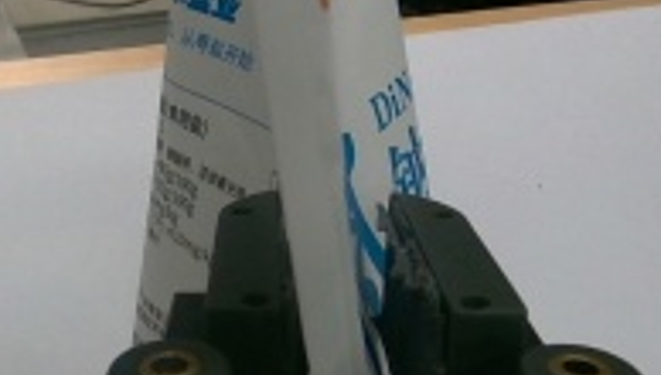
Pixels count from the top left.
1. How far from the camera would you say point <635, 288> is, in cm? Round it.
approximately 28 cm
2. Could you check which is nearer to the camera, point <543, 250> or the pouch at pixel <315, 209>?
the pouch at pixel <315, 209>
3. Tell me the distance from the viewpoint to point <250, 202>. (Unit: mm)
approximately 105 mm
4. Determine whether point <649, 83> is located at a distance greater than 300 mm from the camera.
yes
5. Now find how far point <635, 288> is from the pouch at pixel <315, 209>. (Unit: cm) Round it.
approximately 23 cm
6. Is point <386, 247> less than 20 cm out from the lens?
yes
